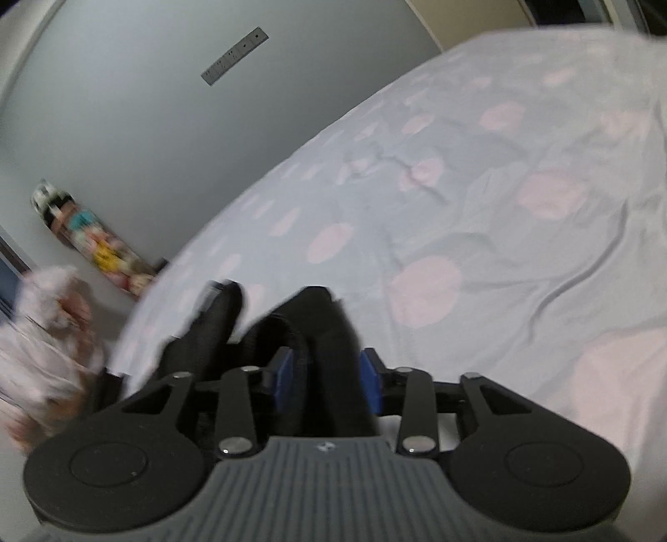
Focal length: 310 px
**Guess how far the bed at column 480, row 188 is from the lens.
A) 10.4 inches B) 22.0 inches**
A

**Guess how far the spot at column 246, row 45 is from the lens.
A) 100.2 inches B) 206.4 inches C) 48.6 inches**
C

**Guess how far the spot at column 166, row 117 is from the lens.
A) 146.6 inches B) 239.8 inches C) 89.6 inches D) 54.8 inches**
D

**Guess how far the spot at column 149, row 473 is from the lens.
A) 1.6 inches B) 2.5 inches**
A

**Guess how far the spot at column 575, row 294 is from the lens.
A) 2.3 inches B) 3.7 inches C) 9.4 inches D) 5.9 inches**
D

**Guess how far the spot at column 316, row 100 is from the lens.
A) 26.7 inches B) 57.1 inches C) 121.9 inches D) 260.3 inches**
B

